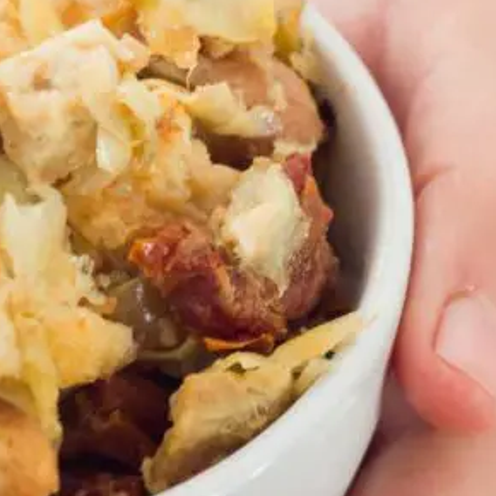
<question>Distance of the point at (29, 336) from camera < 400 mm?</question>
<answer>Yes</answer>
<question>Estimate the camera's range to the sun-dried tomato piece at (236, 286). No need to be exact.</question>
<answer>12 in</answer>
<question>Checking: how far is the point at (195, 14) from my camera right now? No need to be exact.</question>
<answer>13 in</answer>
